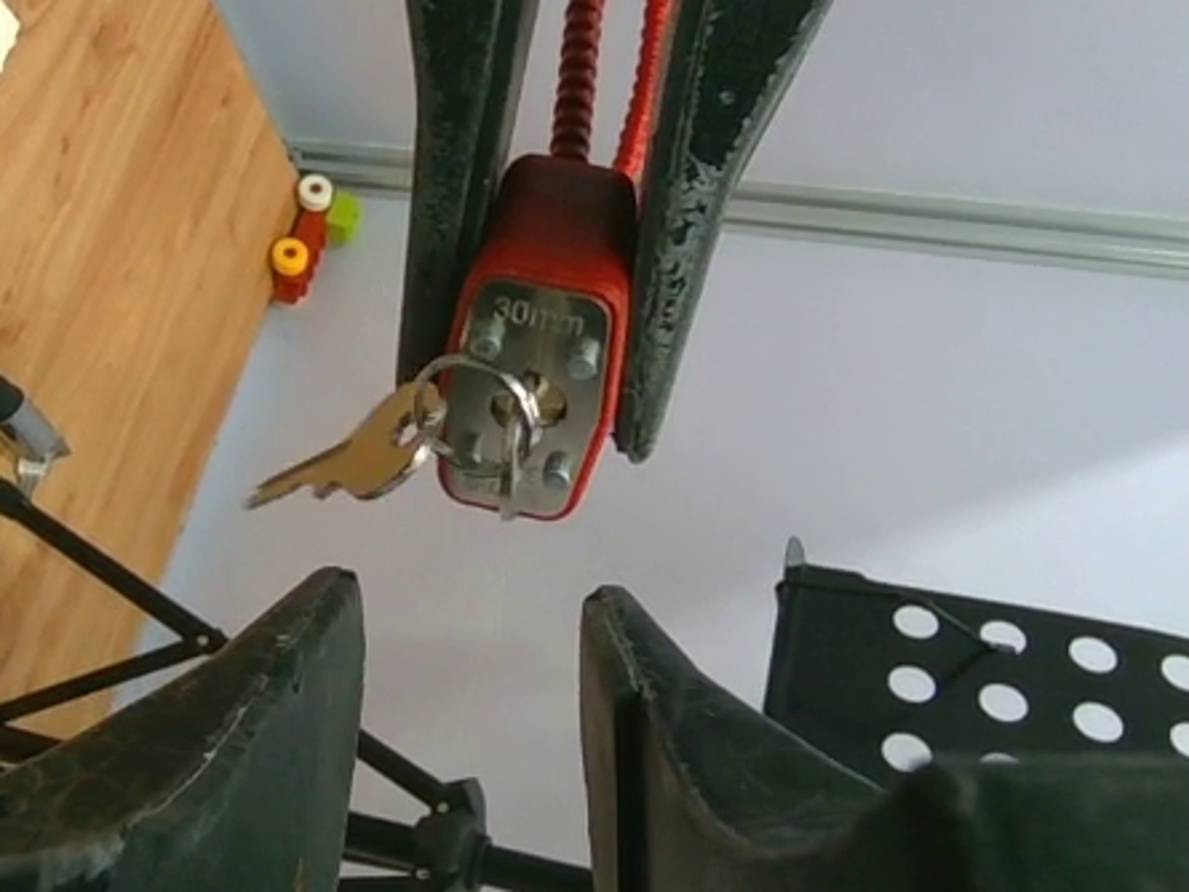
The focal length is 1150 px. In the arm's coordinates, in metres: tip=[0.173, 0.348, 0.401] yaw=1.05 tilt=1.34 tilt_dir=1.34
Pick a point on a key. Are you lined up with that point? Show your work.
Key: pixel (370, 463)
Going straight down, the gripper lands: left of the picture
Gap right in the picture ≈ -0.015 m, after correcting for the viewing angle (in raw pixels, the point is right of the landing spot)
Gap up in the picture ≈ 0.030 m
Picture right, in the arm's axes = (cos(yaw), sin(yaw)) = (cos(1.05), sin(1.05)) = (0.498, 0.867)
Picture up, in the arm's axes = (-sin(yaw), cos(yaw)) = (-0.867, 0.498)
Move = gap right × picture right + gap up × picture up = -0.015 × (0.498, 0.867) + 0.030 × (-0.867, 0.498) = (-0.033, 0.002) m
Goal = tip + move = (0.173, 0.348) + (-0.033, 0.002) = (0.140, 0.350) m
Distance to move = √((-0.033)² + 0.002²) = 0.033 m
Lined up (within 0.02 m)? 0.033 ≥ 0.02, so no
